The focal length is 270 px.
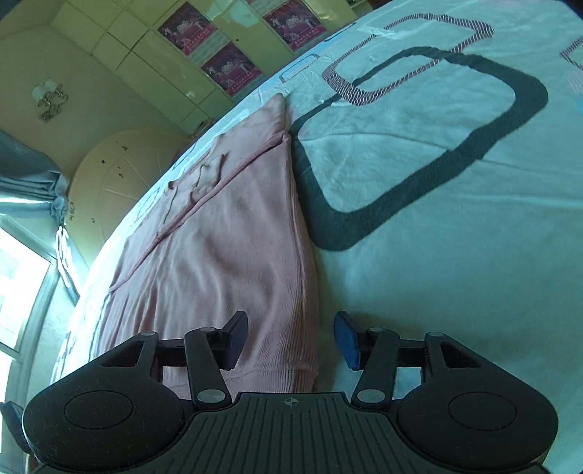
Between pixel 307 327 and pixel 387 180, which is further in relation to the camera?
pixel 387 180

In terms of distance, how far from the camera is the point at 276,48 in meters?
1.949

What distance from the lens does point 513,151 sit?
0.434 ft

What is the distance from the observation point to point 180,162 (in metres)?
0.755

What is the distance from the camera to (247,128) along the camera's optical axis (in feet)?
1.530

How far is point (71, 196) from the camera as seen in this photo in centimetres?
107.0

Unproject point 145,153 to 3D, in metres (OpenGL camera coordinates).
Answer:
(-1.111, 0.750, -1.749)

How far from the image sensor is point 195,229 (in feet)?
1.229

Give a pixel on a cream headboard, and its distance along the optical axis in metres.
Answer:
[120,182], 1.430 metres

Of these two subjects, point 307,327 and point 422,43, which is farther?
point 422,43

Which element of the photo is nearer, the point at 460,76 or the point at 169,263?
the point at 460,76

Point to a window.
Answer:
(22, 292)

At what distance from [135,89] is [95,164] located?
1.293 metres

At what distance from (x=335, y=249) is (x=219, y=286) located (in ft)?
0.409

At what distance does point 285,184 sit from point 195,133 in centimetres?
253.4

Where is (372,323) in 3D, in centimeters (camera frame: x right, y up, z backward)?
(4.7, -4.1, -15.0)

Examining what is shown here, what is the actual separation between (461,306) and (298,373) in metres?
0.099

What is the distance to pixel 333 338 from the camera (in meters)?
0.160

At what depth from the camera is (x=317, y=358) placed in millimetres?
158
